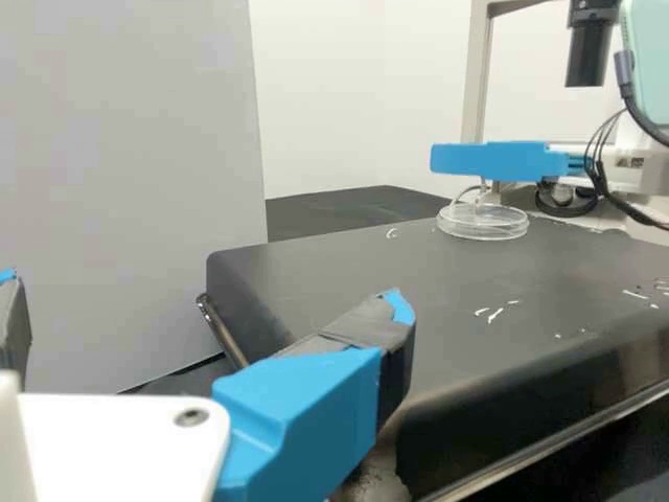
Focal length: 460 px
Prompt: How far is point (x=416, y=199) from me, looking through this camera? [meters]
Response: approx. 1.200 meters

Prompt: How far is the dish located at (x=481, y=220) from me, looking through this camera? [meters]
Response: approx. 0.487 meters

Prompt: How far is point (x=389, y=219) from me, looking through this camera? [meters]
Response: approx. 1.006 meters

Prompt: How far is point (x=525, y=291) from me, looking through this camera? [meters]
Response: approx. 0.317 meters

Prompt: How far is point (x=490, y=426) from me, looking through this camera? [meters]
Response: approx. 0.218 meters

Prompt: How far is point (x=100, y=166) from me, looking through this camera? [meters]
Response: approx. 0.375 meters

